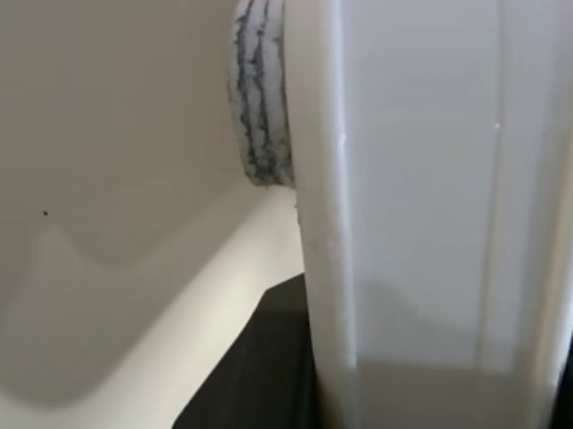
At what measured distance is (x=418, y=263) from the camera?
0.192 feet

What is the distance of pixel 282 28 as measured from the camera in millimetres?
63

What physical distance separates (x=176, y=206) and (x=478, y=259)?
0.08 m

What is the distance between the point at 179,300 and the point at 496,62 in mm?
87

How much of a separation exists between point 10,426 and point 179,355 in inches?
1.39

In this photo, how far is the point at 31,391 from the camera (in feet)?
0.32

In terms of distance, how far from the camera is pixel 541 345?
59 millimetres

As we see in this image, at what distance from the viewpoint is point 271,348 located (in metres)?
0.07

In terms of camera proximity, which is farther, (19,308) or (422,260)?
(19,308)

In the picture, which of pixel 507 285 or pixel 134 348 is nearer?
pixel 507 285

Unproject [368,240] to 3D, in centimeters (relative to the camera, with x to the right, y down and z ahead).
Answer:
(0.8, 0.3, 5.9)

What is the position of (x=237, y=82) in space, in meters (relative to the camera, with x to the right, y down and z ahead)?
(-0.005, -0.014, 0.065)

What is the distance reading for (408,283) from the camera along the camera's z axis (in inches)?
2.33

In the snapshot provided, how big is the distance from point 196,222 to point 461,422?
84 mm

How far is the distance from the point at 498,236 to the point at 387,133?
1.5 cm

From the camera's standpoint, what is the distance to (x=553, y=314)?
0.06m

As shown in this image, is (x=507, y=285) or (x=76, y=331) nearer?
(x=507, y=285)

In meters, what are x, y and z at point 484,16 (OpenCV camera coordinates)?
(0.019, -0.019, 0.056)

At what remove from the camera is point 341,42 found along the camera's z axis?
0.192ft

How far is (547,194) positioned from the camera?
0.185 ft

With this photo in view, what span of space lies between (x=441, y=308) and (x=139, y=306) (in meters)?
0.07
